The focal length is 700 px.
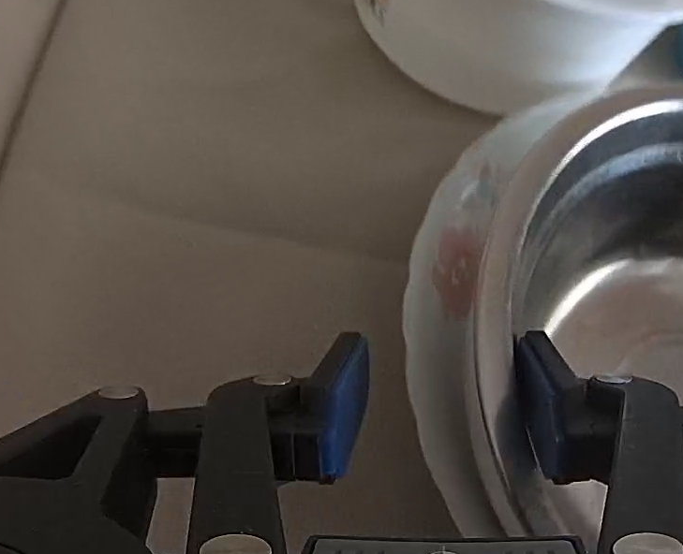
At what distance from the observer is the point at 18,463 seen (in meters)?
0.082

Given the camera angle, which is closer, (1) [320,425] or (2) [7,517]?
(2) [7,517]

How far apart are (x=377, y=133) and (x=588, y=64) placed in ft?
0.256

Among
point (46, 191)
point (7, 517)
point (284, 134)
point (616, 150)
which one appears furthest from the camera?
point (284, 134)

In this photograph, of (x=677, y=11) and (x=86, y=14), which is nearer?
(x=677, y=11)

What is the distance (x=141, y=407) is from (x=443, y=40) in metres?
0.168

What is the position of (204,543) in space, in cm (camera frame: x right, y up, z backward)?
(-1.5, -2.8, -6.9)

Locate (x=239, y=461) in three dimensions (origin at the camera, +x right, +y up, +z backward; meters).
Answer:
(-0.013, -0.023, -0.084)

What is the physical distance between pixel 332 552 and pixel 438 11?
18.1 centimetres

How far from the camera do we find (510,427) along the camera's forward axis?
118 mm

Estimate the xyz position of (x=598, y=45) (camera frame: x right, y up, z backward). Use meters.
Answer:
(0.079, 0.071, -0.199)

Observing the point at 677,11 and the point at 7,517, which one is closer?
the point at 7,517

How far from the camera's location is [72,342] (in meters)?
0.200

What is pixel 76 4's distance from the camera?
0.835 feet

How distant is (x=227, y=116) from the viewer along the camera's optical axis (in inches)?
9.47

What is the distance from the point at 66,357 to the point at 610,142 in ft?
0.534

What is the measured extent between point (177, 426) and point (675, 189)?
0.147 meters

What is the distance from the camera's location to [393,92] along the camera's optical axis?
25.4 cm

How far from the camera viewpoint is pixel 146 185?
0.738ft

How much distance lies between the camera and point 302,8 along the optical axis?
26.6cm

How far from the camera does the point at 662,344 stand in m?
0.181

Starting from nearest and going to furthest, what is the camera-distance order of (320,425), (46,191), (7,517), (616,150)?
(7,517), (320,425), (616,150), (46,191)

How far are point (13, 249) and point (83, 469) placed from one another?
0.151m
